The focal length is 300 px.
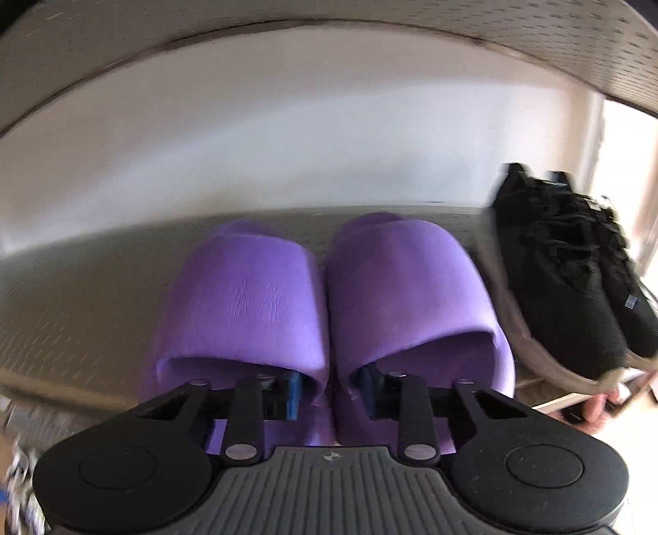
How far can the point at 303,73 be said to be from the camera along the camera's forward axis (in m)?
0.294

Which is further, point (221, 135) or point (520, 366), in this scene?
point (221, 135)

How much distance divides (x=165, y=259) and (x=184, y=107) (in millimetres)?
197

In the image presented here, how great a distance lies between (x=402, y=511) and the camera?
39mm

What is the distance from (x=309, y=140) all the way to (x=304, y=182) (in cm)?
5.6

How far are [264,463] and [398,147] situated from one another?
1.253 ft

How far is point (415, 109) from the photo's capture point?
1.067ft

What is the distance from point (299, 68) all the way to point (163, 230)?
0.258 meters

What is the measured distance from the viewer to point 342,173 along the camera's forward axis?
14.77 inches

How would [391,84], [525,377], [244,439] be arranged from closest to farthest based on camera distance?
[244,439]
[525,377]
[391,84]

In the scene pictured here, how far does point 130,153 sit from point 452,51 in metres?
0.445

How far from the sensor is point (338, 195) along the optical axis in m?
0.391

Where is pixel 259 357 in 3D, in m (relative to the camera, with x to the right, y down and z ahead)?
(-0.026, 0.025, 0.099)

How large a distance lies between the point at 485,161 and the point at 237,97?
34.0 centimetres

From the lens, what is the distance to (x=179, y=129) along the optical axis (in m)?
0.319

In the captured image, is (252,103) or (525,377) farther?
(252,103)

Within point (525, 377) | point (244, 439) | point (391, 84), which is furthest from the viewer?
point (391, 84)

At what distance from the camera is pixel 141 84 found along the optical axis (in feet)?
0.886

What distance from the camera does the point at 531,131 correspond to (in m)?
0.332

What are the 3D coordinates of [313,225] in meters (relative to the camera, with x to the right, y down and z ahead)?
(-0.024, -0.065, 0.343)

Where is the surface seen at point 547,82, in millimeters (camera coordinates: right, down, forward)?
(305, -289, 282)

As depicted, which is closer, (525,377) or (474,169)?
(525,377)

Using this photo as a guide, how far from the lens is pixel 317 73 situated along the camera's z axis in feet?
0.969
